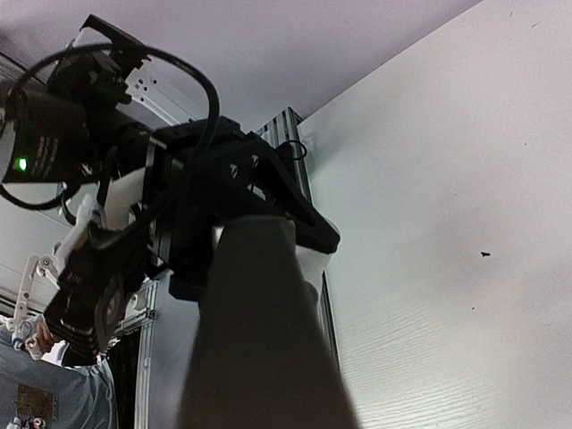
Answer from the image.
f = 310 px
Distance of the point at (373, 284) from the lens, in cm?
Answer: 37.8
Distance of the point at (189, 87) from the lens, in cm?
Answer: 56.0
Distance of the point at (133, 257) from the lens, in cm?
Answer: 12.8
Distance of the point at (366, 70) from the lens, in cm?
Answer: 58.5
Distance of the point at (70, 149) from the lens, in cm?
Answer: 14.6
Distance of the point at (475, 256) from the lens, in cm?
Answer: 29.6
